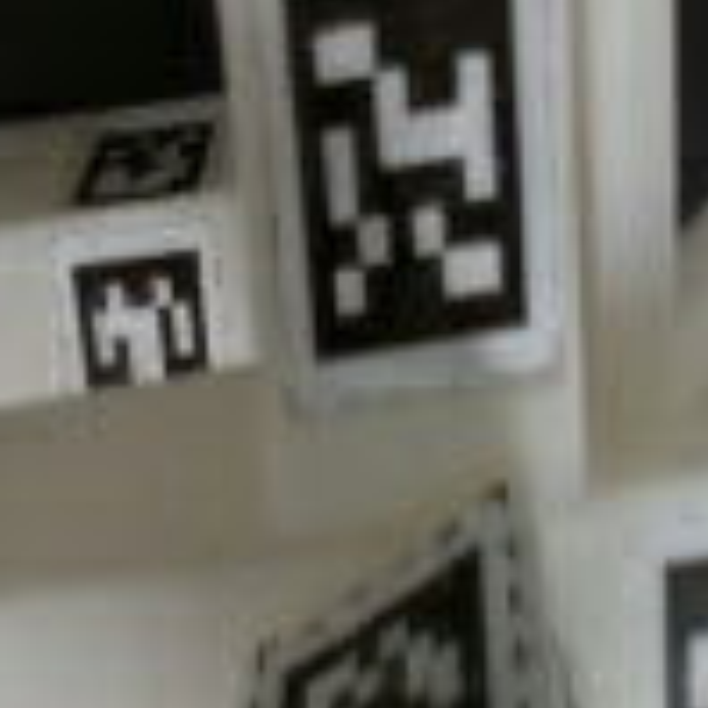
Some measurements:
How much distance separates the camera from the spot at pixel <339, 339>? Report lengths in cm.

11 cm, roughly.

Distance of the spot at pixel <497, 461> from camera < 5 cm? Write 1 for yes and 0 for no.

0

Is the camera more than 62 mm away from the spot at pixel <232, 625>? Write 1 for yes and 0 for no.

1

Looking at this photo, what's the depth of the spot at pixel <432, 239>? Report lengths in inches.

Somewhere near 4 in.

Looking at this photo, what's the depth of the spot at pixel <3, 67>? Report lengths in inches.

8 in, roughly.

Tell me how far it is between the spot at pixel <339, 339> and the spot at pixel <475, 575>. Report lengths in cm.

About 2 cm, straight-line.

